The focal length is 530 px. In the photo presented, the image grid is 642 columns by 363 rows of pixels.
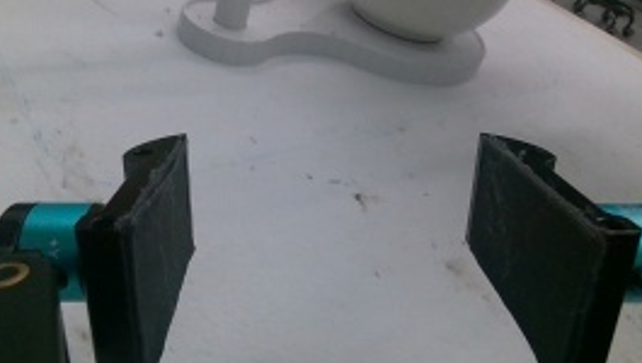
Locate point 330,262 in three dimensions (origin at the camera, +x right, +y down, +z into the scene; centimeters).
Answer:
(0.4, 3.2, 21.1)

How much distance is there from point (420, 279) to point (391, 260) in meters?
0.014

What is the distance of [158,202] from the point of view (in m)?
0.084

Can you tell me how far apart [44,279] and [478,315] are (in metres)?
0.185

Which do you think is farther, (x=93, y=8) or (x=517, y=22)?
(x=517, y=22)

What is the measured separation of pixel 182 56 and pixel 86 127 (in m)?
0.087

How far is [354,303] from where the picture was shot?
0.200 m

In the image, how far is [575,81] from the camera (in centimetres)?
46.9

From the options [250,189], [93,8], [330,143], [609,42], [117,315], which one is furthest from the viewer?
[609,42]

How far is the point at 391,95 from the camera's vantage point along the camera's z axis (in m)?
0.337

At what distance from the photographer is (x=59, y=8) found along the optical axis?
0.946 ft

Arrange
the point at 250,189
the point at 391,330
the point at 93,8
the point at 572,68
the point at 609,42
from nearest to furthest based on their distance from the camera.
the point at 391,330
the point at 250,189
the point at 93,8
the point at 572,68
the point at 609,42

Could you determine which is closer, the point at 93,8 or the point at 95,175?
the point at 95,175

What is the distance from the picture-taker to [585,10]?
132.45 inches

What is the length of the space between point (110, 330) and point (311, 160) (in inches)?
7.37

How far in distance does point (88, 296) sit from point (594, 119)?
1.397ft

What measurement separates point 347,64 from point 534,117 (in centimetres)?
14.1

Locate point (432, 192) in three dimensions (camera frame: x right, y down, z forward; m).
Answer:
(0.056, 0.005, 0.271)

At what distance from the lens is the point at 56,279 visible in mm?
67

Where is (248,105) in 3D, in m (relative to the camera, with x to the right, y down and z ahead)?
(-0.039, -0.040, 0.276)

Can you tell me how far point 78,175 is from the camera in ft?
0.659

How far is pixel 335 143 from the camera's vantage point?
27.5 centimetres

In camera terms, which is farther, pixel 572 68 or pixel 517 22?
pixel 517 22
